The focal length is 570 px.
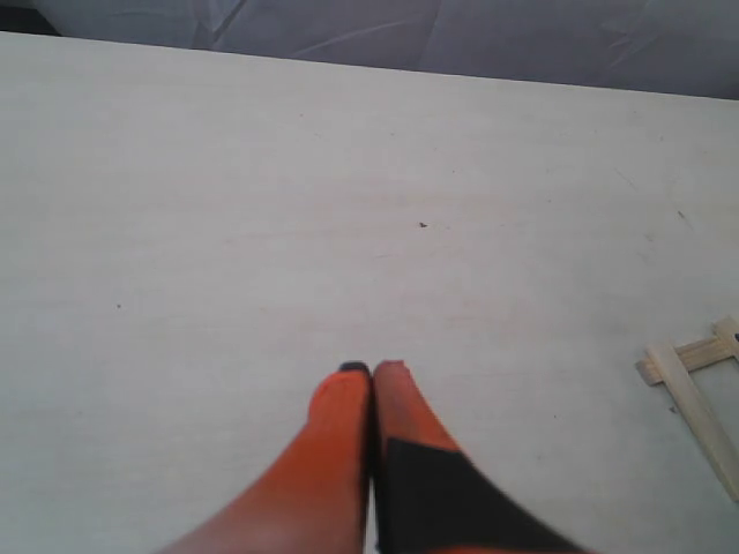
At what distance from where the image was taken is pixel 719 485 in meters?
0.376

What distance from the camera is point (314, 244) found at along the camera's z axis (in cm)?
41.6

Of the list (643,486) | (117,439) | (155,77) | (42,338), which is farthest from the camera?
(155,77)

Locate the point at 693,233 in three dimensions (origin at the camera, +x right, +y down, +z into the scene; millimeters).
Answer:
(301, -16, 531)

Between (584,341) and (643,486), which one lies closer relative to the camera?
(643,486)

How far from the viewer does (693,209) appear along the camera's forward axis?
0.554 metres

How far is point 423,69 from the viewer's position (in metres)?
0.737

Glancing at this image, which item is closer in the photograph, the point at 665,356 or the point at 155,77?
the point at 665,356

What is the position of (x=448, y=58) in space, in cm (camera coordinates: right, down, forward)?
(10.2, -24.5, 72.7)

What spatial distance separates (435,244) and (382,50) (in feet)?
1.178

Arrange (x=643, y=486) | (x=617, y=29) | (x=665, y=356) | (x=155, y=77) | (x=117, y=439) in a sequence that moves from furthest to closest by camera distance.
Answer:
1. (x=617, y=29)
2. (x=155, y=77)
3. (x=665, y=356)
4. (x=643, y=486)
5. (x=117, y=439)

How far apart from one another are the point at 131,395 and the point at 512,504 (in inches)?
11.64

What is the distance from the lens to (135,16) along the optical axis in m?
0.636

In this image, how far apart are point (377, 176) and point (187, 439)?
25.7 centimetres

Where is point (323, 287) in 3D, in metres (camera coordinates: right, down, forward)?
(-0.031, 0.026, 0.395)

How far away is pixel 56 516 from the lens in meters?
0.277

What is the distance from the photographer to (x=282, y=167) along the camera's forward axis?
0.456 metres

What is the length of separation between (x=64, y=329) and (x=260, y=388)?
0.388 ft

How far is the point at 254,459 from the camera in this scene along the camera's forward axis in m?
0.315

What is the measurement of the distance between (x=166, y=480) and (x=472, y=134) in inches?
15.56

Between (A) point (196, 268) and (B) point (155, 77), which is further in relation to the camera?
(B) point (155, 77)

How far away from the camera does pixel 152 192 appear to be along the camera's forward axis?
1.343ft

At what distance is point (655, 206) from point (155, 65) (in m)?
0.473
